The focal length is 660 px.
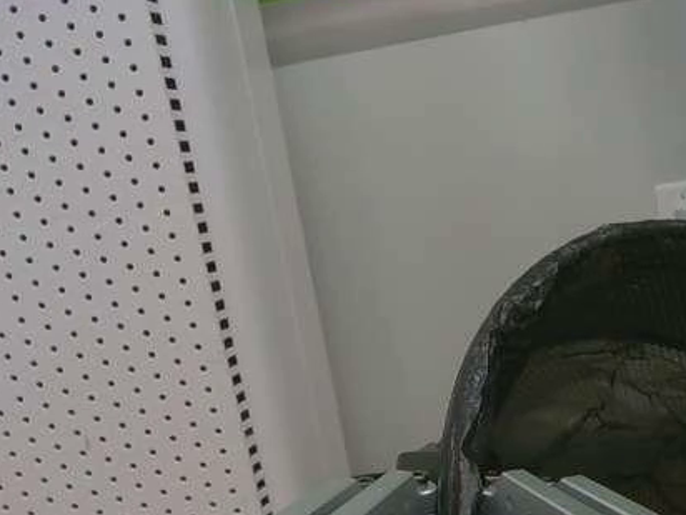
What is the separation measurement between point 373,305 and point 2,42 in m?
0.620

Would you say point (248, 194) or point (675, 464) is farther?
point (248, 194)

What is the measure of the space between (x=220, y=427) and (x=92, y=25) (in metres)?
0.282

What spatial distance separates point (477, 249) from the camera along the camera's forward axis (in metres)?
0.951

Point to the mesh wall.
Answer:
[611, 405]

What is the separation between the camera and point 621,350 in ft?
0.877

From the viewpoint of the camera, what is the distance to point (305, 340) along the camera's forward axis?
63.2 cm

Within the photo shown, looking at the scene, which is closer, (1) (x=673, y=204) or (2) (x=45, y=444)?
(2) (x=45, y=444)

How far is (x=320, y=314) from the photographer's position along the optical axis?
0.990 m

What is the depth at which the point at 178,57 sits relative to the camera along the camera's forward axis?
464mm

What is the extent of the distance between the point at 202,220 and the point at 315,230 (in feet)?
1.675

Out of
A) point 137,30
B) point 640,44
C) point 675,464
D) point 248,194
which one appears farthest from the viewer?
point 640,44

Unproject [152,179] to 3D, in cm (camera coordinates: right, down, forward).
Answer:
(-12.7, -5.1, 46.2)

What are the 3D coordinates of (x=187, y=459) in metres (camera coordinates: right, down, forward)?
(-0.113, 0.148, 0.482)

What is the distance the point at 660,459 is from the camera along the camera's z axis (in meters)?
0.268

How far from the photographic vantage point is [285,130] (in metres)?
0.964

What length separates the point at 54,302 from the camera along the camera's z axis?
1.566 ft

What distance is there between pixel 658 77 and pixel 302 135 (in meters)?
0.505
